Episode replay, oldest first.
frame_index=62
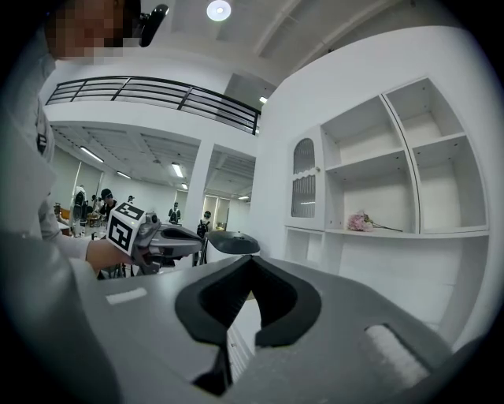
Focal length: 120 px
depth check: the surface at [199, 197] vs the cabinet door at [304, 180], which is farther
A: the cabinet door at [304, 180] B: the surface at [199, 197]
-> B
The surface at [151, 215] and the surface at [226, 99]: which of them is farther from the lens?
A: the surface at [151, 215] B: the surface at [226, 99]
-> B
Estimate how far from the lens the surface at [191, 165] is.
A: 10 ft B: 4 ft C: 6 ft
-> A
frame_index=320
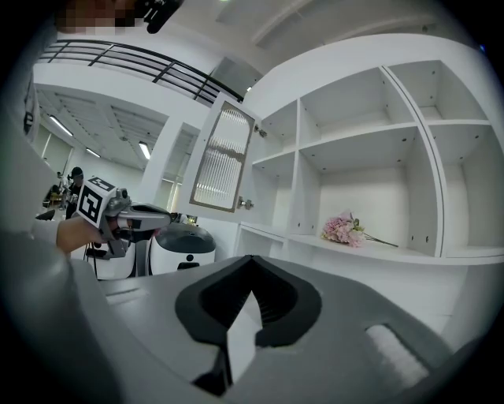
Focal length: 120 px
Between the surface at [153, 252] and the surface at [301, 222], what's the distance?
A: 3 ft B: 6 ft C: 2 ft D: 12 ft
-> A
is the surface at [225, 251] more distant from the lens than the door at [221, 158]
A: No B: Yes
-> B
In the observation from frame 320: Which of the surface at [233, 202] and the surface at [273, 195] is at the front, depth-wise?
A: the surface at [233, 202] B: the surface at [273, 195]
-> A
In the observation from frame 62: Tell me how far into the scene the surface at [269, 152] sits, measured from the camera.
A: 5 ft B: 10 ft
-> A
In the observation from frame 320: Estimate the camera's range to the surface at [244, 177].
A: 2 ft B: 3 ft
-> A
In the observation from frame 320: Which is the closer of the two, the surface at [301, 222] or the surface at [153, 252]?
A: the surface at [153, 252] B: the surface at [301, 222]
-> B
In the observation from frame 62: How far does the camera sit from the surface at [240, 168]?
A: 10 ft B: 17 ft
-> A
